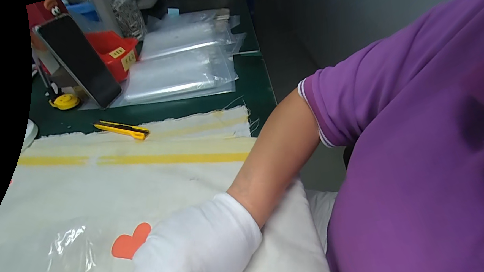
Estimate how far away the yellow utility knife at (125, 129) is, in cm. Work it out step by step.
Edge pixels: (95, 122), (147, 135)
Real size parallel to the image plane ~ 9.7 cm
Apparent size = sqrt((147 - 95)**2 + (135 - 122)**2) = 54 px
Focal length ~ 220 px
Depth = focal length * real size / apparent size = 220 * 9.7 / 54 = 39.5 cm
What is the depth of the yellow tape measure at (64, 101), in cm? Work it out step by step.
Edge pixels: (52, 106), (76, 95)
Real size parallel to the image plane ~ 5.7 cm
Apparent size = sqrt((76 - 52)**2 + (106 - 95)**2) = 26 px
Depth = focal length * real size / apparent size = 220 * 5.7 / 26 = 48.2 cm
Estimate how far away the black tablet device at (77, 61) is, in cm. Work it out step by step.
Edge pixels: (47, 21), (110, 103)
Real size parallel to the image plane ~ 22.0 cm
Apparent size = sqrt((110 - 47)**2 + (103 - 21)**2) = 103 px
Depth = focal length * real size / apparent size = 220 * 22.0 / 103 = 47.0 cm
